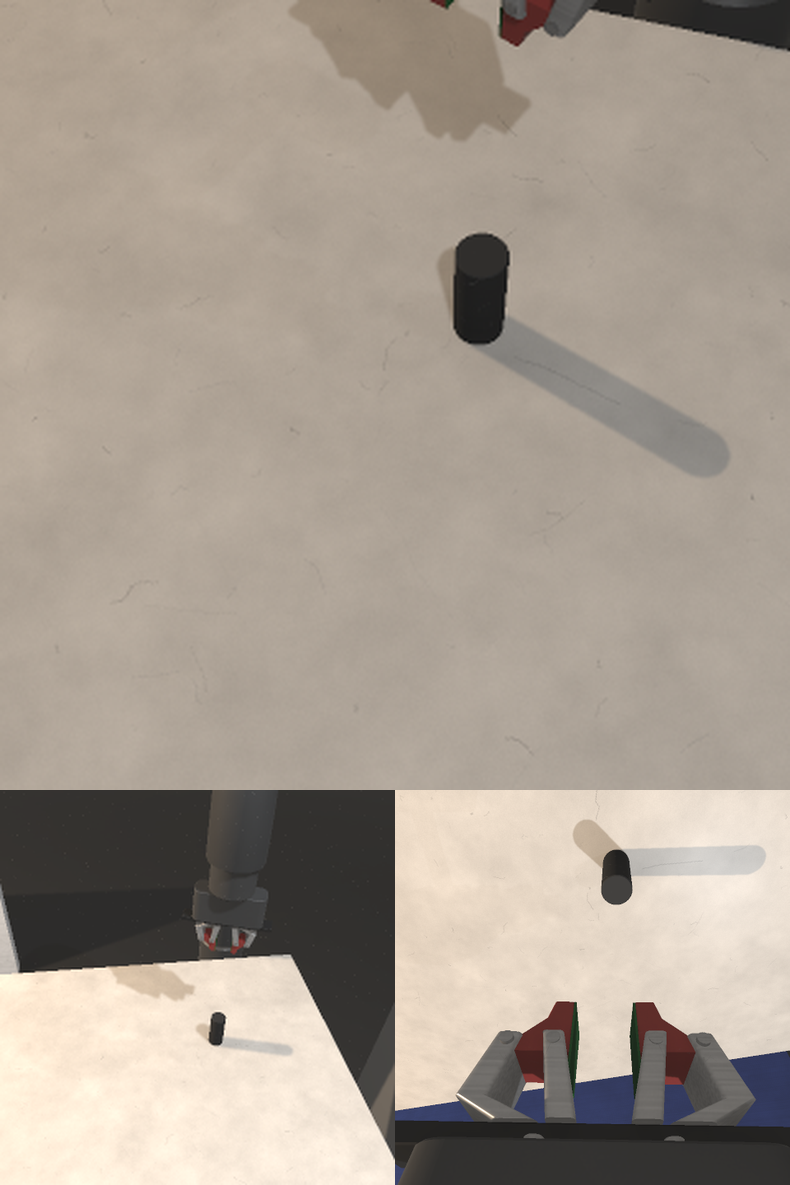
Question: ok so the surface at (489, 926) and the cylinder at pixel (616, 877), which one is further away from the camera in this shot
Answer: the surface at (489, 926)

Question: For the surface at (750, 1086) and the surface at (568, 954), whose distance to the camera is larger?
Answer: the surface at (750, 1086)

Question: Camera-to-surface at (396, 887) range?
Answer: 29 cm

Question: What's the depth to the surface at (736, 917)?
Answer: 29 cm

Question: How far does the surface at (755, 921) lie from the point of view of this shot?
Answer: 29 cm

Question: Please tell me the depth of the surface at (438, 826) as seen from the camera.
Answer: 25 cm

